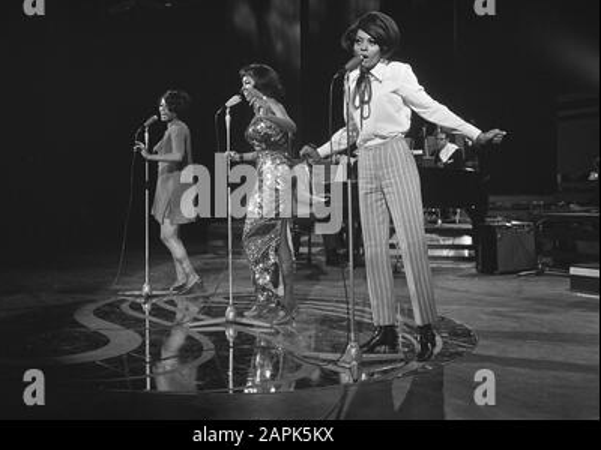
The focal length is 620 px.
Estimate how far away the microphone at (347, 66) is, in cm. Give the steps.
Edges: (337, 76), (360, 56)
Real span across the line of sight ≈ 14.5 cm
Apparent span = sqrt((360 - 337)^2 + (76 - 56)^2) = 30 px
Depth = focal length * real span / apparent span = 620 * 14.5 / 30 = 299.7 cm
